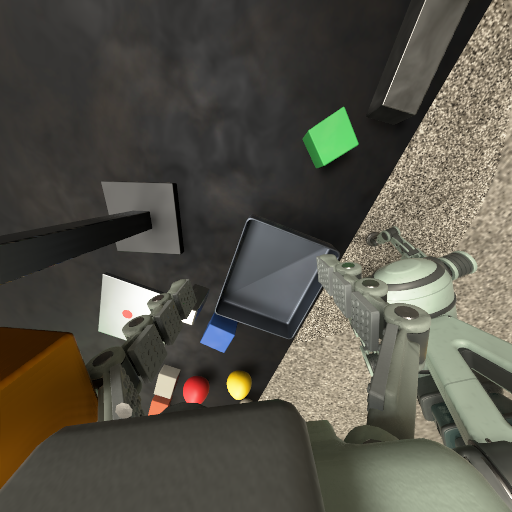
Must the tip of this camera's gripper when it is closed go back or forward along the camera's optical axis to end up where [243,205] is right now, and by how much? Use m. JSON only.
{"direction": "forward", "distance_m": 0.224}

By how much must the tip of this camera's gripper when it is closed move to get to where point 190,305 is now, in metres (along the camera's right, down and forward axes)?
(-0.049, 0.017, 0.001)

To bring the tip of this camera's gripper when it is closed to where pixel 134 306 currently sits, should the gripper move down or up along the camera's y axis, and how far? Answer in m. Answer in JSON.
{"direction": "down", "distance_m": 0.101}

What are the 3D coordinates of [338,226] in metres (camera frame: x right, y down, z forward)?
(0.161, -0.058, 0.374)

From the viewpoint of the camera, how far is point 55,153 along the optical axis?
36.3 centimetres

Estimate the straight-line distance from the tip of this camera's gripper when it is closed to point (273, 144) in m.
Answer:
0.29

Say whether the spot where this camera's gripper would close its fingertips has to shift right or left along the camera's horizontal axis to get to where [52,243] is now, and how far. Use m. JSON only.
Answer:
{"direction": "left", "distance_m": 0.218}

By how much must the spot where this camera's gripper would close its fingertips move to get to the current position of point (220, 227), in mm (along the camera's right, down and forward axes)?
(-71, -80, 243)

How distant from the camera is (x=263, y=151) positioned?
337 mm

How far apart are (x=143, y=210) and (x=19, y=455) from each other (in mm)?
380

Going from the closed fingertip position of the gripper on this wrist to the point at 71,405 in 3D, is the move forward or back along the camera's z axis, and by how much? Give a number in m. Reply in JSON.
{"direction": "back", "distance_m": 0.080}

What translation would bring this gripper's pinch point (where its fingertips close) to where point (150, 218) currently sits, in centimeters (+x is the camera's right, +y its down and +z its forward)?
(-20.5, -9.5, 22.6)

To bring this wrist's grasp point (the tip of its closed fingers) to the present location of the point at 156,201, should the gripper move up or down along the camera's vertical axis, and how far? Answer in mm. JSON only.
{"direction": "up", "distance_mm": 125}

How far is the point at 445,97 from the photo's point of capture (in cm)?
92.8

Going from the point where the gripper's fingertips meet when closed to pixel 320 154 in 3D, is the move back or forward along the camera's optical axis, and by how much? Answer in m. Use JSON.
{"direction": "forward", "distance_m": 0.137}

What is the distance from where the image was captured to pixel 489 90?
35.75 inches

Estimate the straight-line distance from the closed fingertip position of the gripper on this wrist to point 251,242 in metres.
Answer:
0.25

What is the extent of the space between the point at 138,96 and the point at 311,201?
0.35 meters

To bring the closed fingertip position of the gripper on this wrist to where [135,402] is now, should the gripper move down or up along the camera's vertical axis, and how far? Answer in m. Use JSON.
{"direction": "down", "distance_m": 0.037}

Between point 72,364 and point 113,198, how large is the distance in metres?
0.39
